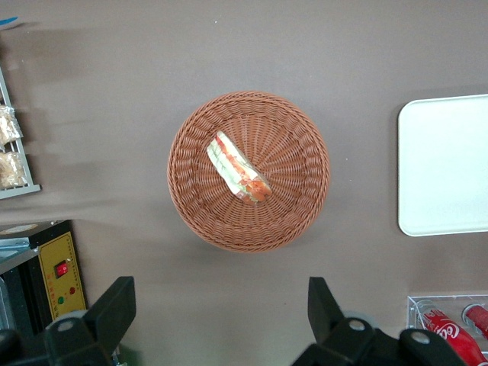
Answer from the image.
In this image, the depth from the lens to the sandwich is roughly 18.7in.
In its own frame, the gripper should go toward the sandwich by 0.1in to the right and 1.0in up.
